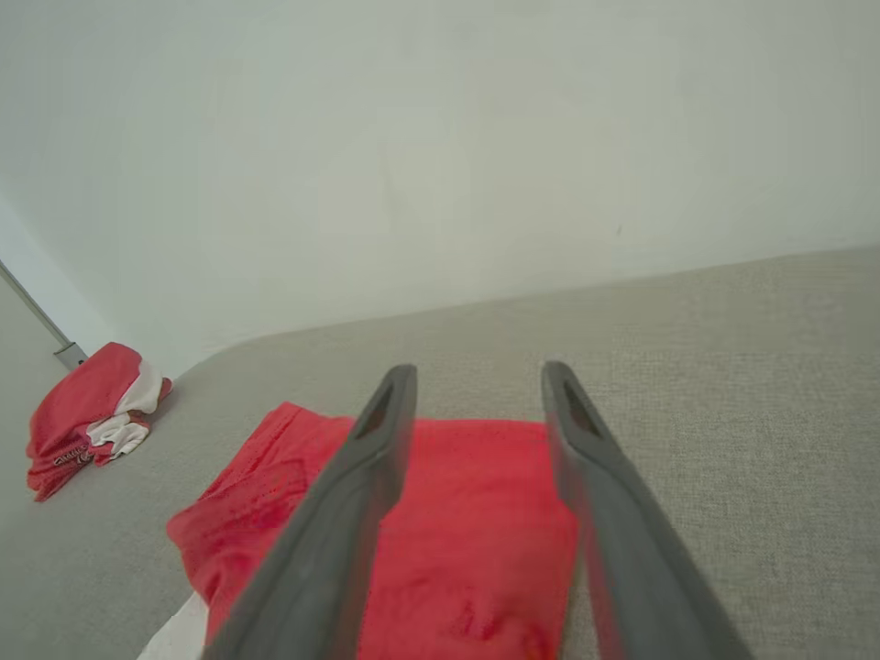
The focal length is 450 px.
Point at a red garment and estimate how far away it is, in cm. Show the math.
Pixel: (84, 397)
Opposite edges: (27, 473), (141, 359)
Span in pixels = √((141 − 27)² + (473 − 359)²) = 161 px
Physical span ≈ 15.6 cm
Depth = focal length × physical span / span in pixels = 450 × 15.6 / 161 = 43.6 cm
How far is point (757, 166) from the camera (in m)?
0.445
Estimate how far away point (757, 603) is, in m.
0.152
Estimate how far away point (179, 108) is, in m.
0.621
